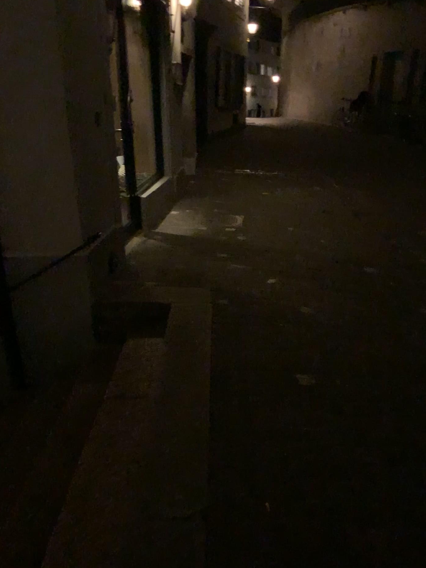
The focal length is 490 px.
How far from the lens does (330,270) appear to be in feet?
13.8

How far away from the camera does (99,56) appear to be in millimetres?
3601

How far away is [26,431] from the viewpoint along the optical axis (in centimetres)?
308

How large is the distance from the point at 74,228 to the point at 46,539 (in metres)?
2.01

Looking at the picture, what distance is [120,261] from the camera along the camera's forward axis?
168 inches

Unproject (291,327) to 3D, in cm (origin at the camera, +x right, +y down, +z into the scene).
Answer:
(50, 28, 313)

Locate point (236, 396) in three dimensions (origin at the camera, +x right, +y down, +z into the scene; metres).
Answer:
(0.11, 0.56, 2.41)

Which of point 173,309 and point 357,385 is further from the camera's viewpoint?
point 173,309

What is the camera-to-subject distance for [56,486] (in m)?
2.27

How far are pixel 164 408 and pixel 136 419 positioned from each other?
0.68 ft

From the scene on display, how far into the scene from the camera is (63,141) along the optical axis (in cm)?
311

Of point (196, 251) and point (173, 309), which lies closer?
point (173, 309)

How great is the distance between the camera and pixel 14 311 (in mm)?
3536

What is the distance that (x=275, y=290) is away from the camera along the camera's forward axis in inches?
147

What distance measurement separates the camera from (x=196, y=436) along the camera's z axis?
2.12m

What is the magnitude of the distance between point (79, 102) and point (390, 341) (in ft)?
8.34

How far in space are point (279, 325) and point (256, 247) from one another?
1793 millimetres

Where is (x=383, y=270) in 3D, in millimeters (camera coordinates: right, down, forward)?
(1481, -120, 4229)

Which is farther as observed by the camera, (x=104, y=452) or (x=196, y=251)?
(x=196, y=251)

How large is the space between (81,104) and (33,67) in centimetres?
39

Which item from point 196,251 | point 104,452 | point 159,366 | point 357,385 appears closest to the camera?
point 104,452

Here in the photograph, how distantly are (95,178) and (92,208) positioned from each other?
8.9 inches

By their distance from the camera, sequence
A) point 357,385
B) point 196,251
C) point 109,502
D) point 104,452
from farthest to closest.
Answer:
point 196,251, point 357,385, point 104,452, point 109,502
